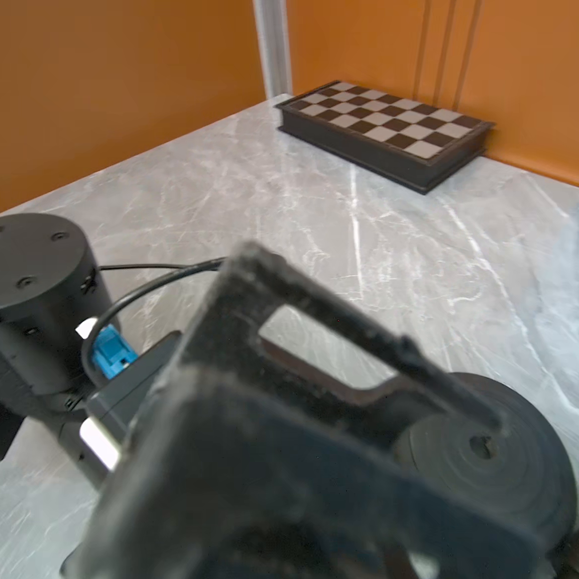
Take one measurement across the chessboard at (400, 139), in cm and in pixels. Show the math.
Actual span ≈ 32.0 cm
Edges: (281, 103), (468, 161)
Apparent span = √((468 − 281)² + (161 − 103)²) = 196 px
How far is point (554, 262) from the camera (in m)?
0.34
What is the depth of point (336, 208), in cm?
43.2
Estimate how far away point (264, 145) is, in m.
0.57
